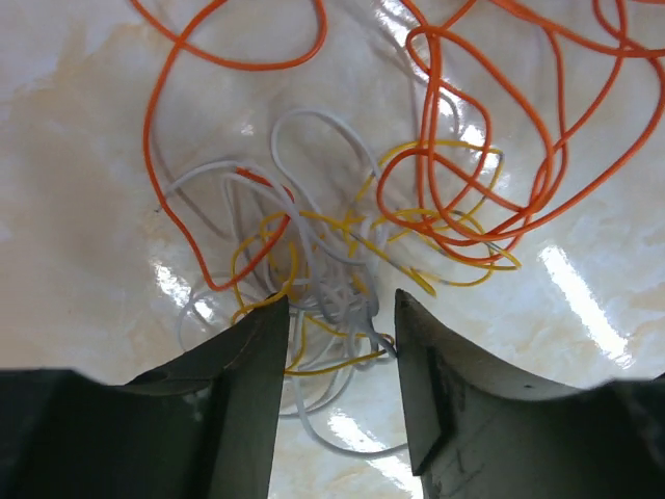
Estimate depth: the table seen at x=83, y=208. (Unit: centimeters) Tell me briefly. I'd estimate 13.6cm.
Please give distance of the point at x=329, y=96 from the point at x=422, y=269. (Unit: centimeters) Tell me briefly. About 7.3cm.
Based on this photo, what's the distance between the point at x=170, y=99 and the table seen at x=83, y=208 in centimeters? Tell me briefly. roughly 4.8cm
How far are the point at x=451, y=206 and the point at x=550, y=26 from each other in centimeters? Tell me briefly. It's about 6.7cm.
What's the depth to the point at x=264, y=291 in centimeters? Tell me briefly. Its depth is about 15.5cm.
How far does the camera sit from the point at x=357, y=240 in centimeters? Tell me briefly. It's 15.2cm away.
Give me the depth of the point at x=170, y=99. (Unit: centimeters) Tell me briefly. That's 12.7cm.
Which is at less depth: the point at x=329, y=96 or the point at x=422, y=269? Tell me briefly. The point at x=329, y=96 is closest.
